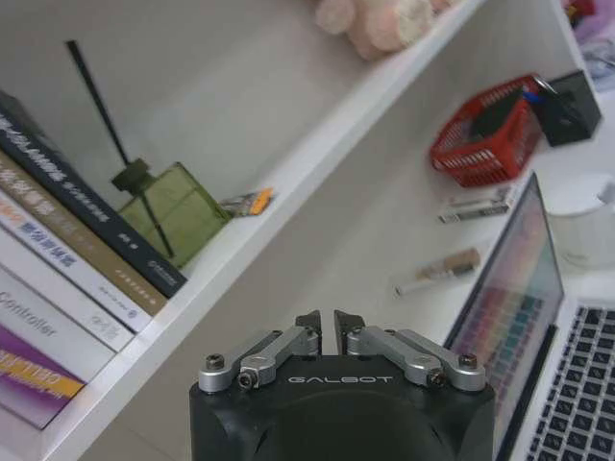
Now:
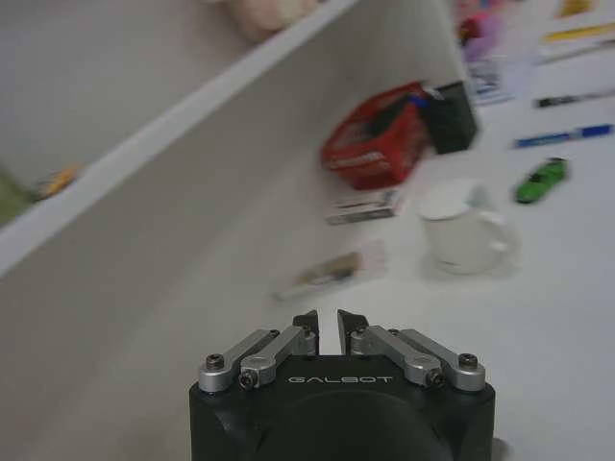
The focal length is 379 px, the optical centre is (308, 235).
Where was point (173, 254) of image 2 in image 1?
[309, 254]
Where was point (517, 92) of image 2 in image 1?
out of view
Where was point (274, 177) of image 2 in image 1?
[388, 181]
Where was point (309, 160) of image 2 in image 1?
[418, 163]
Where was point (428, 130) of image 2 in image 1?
[541, 124]
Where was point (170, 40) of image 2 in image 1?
[298, 70]
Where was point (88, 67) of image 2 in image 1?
[241, 104]
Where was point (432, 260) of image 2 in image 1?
[557, 255]
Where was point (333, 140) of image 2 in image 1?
[440, 141]
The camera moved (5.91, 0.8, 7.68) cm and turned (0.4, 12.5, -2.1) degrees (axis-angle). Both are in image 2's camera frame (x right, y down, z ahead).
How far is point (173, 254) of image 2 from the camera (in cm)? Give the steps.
Same point in image 1: (309, 254)
Lens distortion: small
With the camera's turn undone = (309, 254) rotated by (-0.4, -12.5, 2.1) degrees = (224, 256)
Parallax in x = 224 - 173 = 51 px
Pixels from centre = 224 - 308 = -84 px
Depth = (focal length · move right - pixels from centre · move ahead) / parallax = (379 · 5.91 - (-84) · 7.68) / 51 = (2239.89 - (-645.12)) / 51 = 2885.01 / 51 = 56.6 cm
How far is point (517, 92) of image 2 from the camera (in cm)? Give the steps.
Same point in image 1: out of view, so can't triangulate
Depth ≈ 78.0 cm
